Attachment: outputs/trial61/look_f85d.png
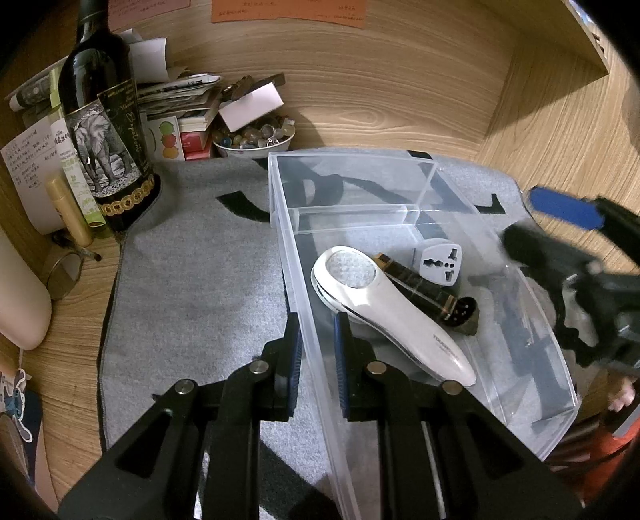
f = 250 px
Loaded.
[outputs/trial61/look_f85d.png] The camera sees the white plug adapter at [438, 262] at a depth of 185 mm.
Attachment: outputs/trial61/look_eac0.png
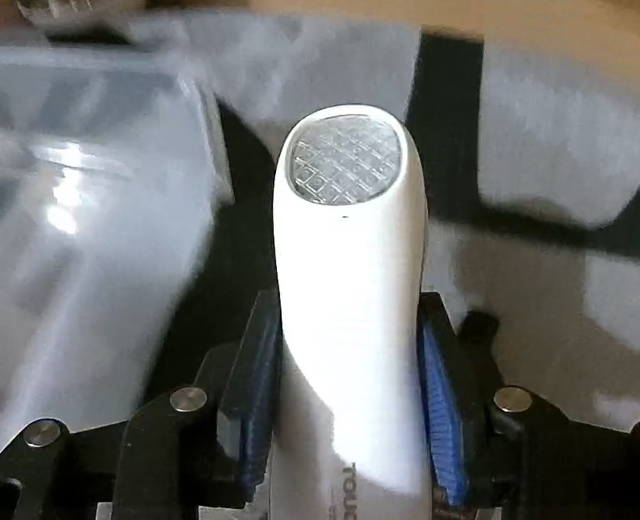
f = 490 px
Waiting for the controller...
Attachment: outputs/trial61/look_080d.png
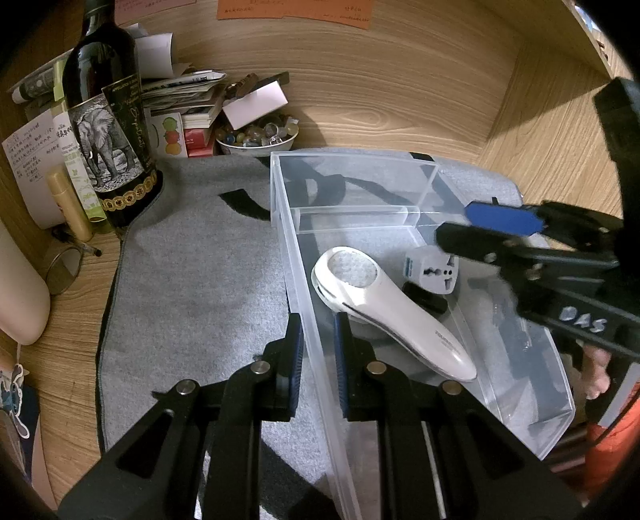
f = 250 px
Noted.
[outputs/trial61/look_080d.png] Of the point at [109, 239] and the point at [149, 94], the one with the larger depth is the point at [109, 239].
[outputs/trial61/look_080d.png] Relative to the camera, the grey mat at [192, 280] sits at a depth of 181 mm.
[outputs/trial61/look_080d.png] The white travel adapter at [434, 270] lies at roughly 186 mm from the camera.
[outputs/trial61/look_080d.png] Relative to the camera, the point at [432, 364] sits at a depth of 140 mm.
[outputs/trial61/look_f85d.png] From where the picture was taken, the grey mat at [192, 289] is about 178 mm away.
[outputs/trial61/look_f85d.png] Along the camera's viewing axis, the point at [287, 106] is 312 mm out.
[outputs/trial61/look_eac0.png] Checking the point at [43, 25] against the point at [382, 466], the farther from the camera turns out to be the point at [43, 25].
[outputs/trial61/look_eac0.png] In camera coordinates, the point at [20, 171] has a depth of 236 mm.
